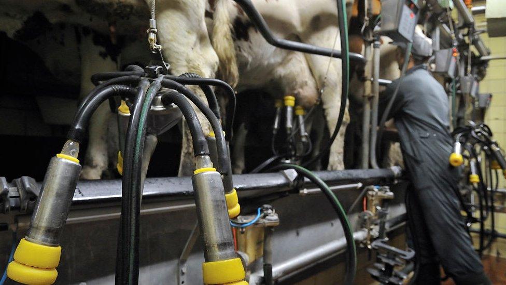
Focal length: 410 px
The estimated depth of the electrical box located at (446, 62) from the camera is 3.02 meters.
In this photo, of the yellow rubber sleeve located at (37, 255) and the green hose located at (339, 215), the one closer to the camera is the yellow rubber sleeve.
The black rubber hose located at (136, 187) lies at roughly 0.65 meters from the camera.
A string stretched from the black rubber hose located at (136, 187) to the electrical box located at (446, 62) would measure 2.94 meters.
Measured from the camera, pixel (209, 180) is 0.66 meters away.
